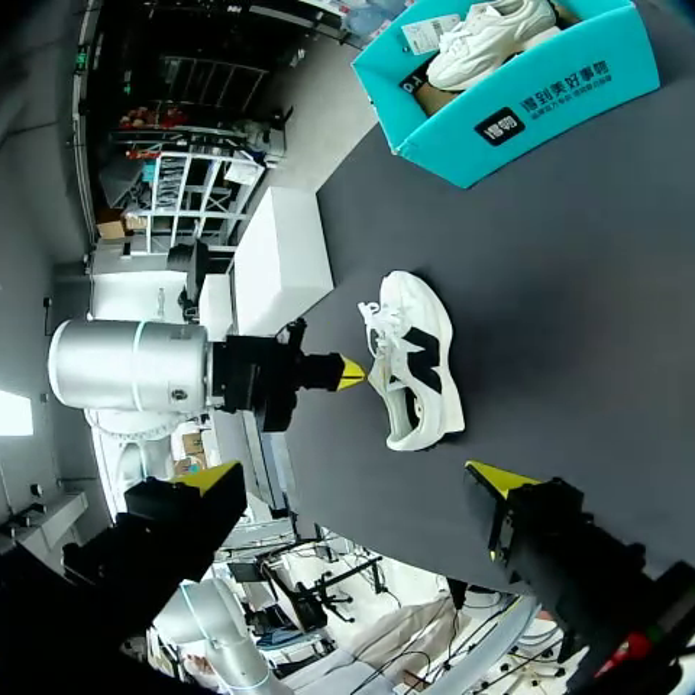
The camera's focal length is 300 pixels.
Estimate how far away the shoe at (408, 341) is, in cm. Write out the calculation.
Actual size: about 28.0 cm
Endpoints: (399, 270), (422, 447)
Apparent size = sqrt((422 - 399)^2 + (447 - 270)^2) = 178 px
Depth = focal length * actual size / apparent size = 300 * 28.0 / 178 = 47.2 cm
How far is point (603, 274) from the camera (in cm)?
26.3
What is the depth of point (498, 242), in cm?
37.9
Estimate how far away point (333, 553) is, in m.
1.860
